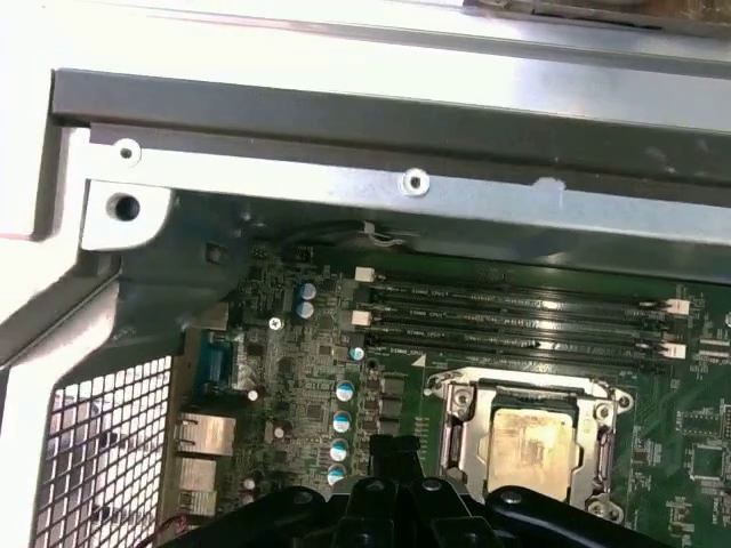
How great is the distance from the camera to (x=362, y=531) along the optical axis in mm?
90

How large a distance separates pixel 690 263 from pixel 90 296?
209 mm

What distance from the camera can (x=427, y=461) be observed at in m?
0.222

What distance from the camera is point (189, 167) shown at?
0.078m

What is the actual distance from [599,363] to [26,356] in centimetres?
22.9

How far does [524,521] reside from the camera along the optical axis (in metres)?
0.101

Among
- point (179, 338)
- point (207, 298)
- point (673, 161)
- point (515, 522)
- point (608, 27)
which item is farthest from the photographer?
point (608, 27)

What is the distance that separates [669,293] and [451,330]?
0.112 metres

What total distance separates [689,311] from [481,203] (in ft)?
0.683

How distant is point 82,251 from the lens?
8.1cm

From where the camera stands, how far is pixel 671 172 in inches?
3.00

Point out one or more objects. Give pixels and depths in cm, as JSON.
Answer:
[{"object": "cover", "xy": [481, 427], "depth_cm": 21.6}, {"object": "small teal-topped cans", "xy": [344, 421], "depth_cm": 21.4}, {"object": "cpu", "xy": [528, 440], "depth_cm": 21.5}]

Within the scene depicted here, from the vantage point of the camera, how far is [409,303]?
223 mm

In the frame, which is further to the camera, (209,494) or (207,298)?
(209,494)

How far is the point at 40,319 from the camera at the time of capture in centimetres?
8.7

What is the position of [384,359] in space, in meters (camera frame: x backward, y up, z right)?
(-0.224, -0.039, 0.011)

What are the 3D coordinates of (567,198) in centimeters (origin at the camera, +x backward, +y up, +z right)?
(-7.7, 1.4, 3.5)
